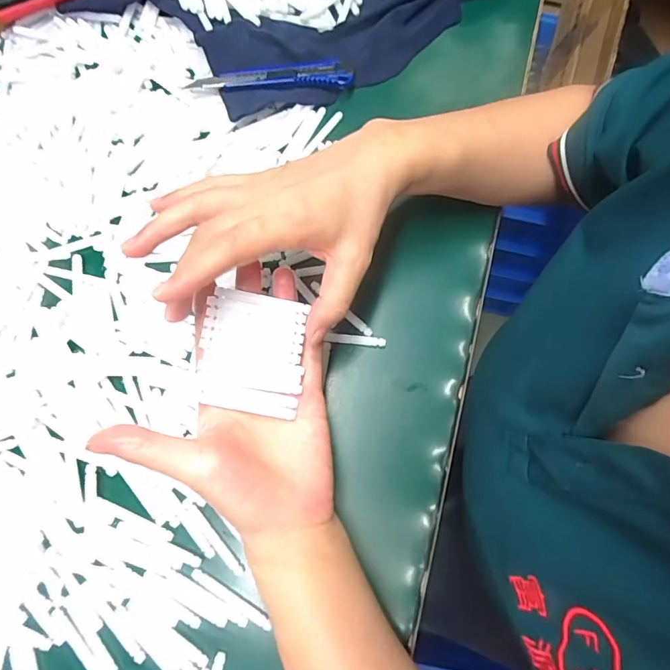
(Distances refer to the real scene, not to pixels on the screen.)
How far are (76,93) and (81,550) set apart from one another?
14.15 inches

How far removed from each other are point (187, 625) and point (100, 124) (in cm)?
38.2

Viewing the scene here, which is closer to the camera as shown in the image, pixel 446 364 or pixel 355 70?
pixel 446 364

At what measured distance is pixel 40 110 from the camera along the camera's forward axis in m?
0.39

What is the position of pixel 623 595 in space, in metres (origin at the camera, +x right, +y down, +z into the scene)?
(0.118, 0.107, 0.189)

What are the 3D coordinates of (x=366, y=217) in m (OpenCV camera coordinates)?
(0.018, -0.068, 0.266)

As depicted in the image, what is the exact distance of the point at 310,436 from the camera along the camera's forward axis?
27.1 cm

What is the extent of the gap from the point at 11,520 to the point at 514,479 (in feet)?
1.02

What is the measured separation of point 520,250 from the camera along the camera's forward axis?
831 millimetres

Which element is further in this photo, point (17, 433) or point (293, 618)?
point (17, 433)

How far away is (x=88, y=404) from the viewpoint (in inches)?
12.55

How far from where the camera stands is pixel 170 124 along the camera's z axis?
386 millimetres

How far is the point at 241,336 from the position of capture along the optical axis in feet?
0.90

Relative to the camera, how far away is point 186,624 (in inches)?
11.22

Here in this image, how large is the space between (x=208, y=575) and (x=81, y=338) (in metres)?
0.19

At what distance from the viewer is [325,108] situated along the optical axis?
1.286ft

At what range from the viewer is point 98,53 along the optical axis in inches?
15.86

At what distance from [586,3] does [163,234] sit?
667 mm

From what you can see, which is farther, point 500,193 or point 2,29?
point 2,29

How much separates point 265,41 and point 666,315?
1.228 feet

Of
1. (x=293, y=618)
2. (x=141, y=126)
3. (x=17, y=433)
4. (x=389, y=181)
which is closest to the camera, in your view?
(x=293, y=618)

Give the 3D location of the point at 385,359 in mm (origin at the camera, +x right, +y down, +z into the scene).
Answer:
(37, 18, 336)

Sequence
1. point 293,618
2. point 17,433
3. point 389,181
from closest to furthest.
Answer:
point 293,618 → point 389,181 → point 17,433
